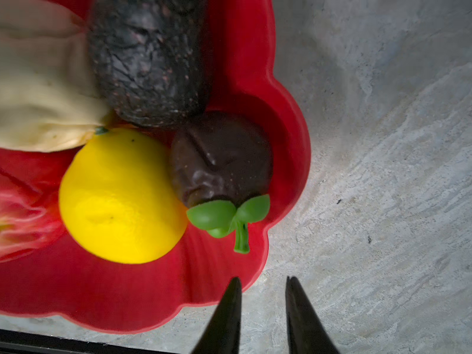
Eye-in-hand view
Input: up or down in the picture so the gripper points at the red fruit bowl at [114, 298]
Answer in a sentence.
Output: Nudge it down.
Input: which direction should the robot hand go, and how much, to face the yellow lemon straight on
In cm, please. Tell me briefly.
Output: Approximately 7.5 cm left and 2.4 cm up.
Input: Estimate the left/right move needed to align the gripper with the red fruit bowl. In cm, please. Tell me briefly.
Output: 11.7 cm left, more or less.
